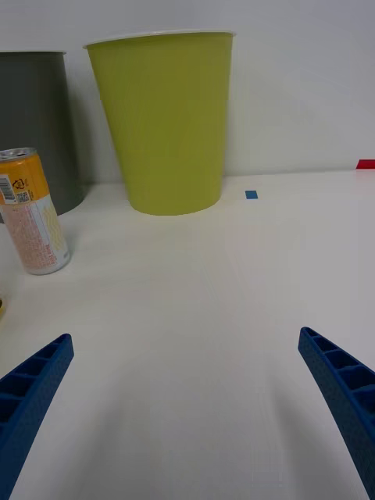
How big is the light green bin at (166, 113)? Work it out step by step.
Actual size: about 22.8 cm
Edges: (159, 33), (159, 214)
Apparent size = 214 - 33 = 181 px
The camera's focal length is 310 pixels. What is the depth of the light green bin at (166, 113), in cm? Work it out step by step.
Depth = focal length * actual size / apparent size = 310 * 22.8 / 181 = 39.0 cm
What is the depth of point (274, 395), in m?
0.209
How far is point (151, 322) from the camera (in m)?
0.278
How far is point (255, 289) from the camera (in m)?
0.307
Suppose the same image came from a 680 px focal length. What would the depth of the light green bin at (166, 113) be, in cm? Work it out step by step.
Depth = focal length * actual size / apparent size = 680 * 22.8 / 181 = 85.7 cm
